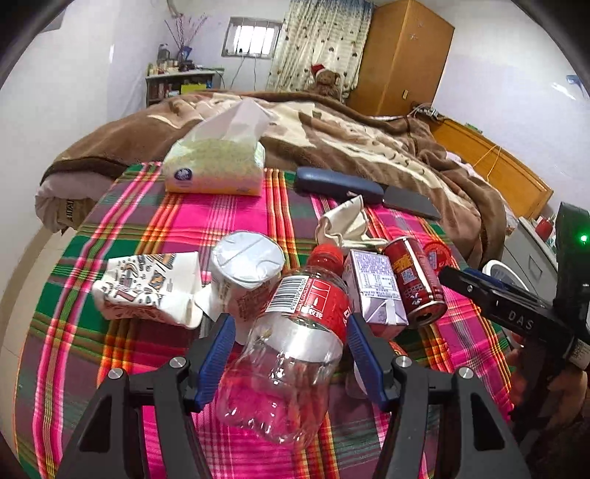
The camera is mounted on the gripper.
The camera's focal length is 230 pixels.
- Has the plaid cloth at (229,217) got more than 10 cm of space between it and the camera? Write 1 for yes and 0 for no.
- 1
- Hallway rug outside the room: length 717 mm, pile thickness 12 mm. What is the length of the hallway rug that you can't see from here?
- 717 mm
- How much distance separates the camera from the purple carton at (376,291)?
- Approx. 14.9 cm.
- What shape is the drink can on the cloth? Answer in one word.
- Cylindrical
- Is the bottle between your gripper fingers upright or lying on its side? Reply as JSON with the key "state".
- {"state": "lying on its side"}
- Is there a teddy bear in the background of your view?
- Yes, there is.
